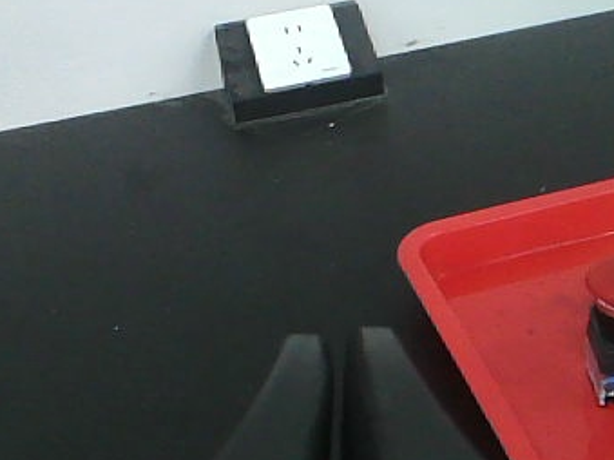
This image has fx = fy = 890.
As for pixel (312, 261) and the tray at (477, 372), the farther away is pixel (312, 261).
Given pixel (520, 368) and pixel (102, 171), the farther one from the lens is pixel (102, 171).
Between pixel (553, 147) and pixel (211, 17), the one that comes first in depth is pixel (553, 147).
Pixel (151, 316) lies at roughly 61.2 cm from the camera.
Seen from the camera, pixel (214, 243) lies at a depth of 67.4 cm.
